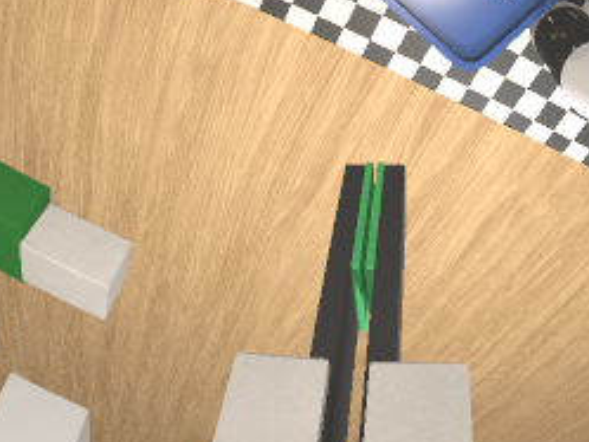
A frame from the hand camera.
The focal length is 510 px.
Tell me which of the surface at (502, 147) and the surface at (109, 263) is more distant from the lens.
surface at (109, 263)

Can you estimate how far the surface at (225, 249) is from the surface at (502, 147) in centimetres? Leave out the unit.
88

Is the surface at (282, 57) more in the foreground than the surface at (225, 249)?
Yes

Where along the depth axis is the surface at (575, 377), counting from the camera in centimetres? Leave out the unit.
185

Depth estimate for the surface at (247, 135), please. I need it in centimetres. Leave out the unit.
132

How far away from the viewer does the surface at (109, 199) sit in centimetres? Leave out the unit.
156

